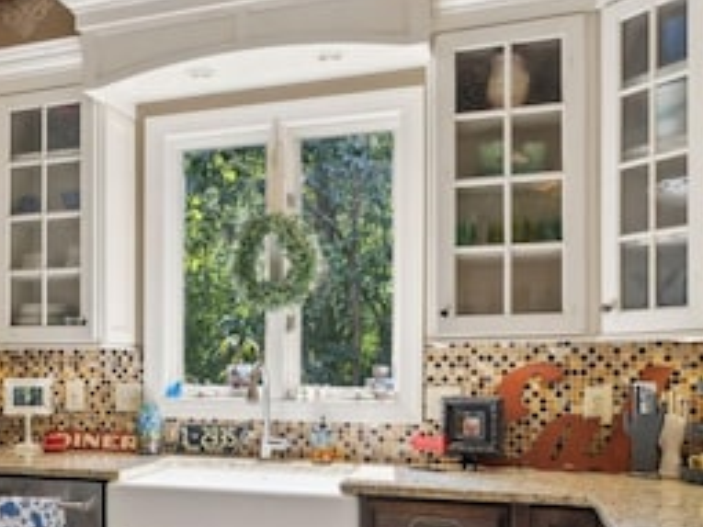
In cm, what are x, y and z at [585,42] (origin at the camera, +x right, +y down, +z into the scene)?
(73, -70, 322)

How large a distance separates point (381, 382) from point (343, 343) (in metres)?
0.23

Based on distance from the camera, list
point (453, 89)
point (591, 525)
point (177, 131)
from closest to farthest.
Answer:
point (591, 525), point (453, 89), point (177, 131)

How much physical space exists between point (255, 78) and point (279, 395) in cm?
129

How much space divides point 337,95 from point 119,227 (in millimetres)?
1046

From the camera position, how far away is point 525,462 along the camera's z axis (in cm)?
334

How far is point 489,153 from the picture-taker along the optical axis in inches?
130

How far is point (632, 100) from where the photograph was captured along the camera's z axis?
10.2 feet

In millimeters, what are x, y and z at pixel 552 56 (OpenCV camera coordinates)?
(640, -673, 3270)

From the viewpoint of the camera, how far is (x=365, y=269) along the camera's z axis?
372cm

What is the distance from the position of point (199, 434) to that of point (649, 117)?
1.99 m

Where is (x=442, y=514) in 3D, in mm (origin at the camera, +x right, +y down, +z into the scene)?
(278, 791, 2789)

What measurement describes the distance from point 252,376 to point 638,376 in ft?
4.76

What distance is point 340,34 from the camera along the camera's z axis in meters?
3.21

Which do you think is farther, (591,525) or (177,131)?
(177,131)

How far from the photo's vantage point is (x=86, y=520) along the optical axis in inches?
117

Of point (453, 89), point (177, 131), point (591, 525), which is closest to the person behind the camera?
point (591, 525)

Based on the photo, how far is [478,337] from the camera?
3.21 metres

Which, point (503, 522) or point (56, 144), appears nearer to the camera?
point (503, 522)

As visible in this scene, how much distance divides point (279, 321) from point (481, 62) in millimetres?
1244

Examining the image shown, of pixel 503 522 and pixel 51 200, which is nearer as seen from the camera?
pixel 503 522

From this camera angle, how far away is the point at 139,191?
386 centimetres

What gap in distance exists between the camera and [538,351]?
3427 millimetres
